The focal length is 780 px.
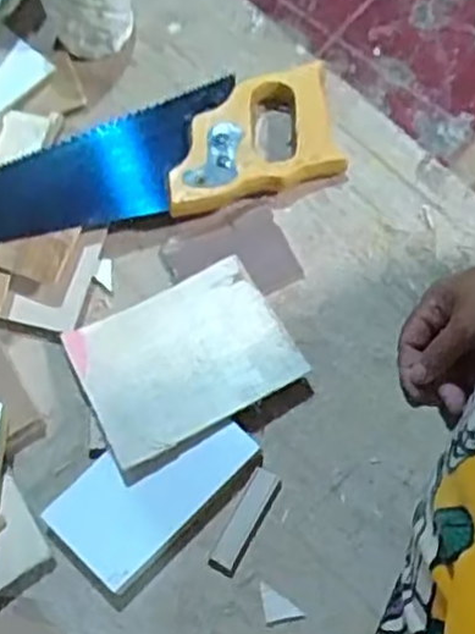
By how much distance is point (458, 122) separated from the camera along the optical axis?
51.86 inches

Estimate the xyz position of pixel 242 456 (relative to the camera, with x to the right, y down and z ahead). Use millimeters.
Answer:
(3, 98, 545)

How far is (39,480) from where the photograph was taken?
571 millimetres

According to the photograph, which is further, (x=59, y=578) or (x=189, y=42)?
(x=189, y=42)

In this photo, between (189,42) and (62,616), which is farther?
(189,42)

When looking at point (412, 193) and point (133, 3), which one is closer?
point (412, 193)

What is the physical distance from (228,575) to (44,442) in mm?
169

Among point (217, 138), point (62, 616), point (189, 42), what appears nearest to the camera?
point (62, 616)

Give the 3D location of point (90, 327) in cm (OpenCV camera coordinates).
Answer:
(-10.7, 1.1, 59.5)

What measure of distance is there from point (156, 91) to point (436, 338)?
1.049ft

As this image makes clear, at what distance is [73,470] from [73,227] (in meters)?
0.179

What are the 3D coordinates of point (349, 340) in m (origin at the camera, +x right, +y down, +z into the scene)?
(0.084, 0.019, 0.593)

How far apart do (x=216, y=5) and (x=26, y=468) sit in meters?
0.411

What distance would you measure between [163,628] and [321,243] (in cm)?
31.1

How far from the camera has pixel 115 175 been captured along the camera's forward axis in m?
0.635

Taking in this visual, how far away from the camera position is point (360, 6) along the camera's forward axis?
1431mm

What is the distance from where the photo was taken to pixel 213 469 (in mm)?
544

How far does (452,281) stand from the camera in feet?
1.782

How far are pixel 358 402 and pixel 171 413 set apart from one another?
0.447ft

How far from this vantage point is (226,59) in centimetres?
69.7

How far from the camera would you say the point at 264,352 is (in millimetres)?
575

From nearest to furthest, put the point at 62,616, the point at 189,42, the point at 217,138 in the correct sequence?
the point at 62,616 → the point at 217,138 → the point at 189,42

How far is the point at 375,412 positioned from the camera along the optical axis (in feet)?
1.860
